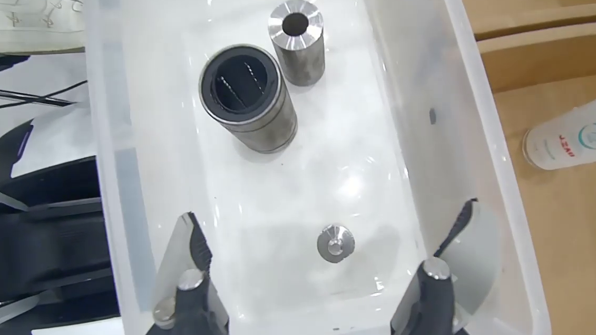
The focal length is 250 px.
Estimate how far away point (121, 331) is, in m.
0.435
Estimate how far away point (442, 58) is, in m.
0.130
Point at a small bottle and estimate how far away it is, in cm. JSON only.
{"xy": [595, 135], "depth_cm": 14.1}
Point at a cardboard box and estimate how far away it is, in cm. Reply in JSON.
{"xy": [576, 249], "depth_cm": 19.9}
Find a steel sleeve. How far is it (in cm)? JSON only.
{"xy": [297, 40], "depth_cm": 16.5}
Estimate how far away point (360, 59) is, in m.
0.214
